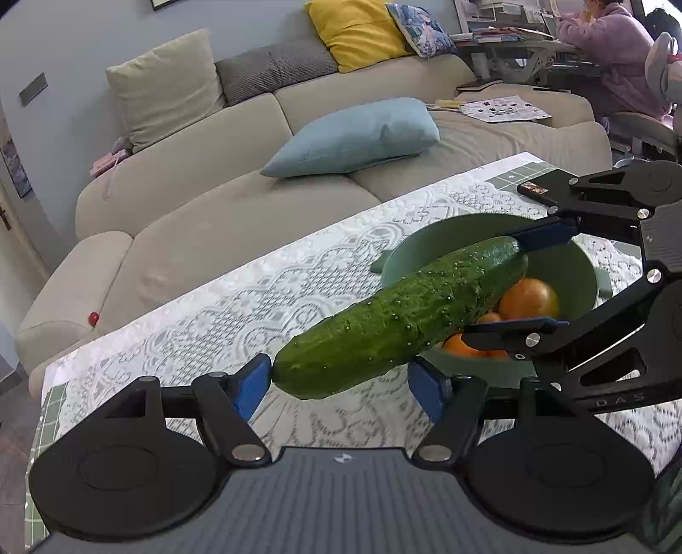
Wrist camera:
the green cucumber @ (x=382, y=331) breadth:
3.5cm
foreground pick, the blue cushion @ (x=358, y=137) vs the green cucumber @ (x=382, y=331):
the green cucumber
